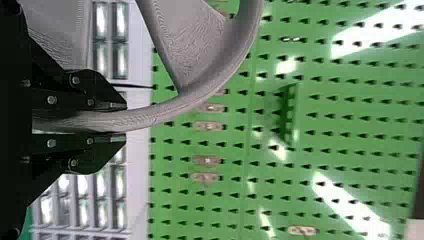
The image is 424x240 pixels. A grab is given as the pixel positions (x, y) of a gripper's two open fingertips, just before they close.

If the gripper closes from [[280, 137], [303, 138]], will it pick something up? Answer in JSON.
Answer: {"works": false, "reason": "off_balance"}

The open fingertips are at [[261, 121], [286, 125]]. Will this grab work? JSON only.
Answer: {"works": false, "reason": "misses"}

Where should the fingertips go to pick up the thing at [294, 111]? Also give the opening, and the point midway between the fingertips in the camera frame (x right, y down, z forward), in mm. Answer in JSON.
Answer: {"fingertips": [[280, 104], [304, 121]], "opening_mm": 77, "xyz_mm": [204, -23, 557]}

